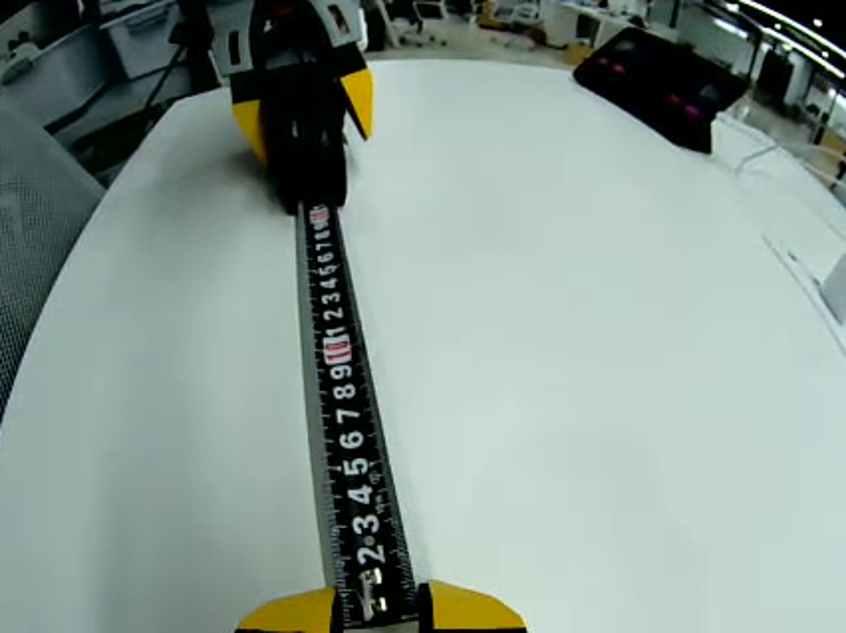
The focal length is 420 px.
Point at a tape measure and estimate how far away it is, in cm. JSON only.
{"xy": [362, 524], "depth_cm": 12.9}
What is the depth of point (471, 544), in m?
0.133
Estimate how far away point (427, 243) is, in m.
0.218
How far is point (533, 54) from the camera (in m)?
2.701
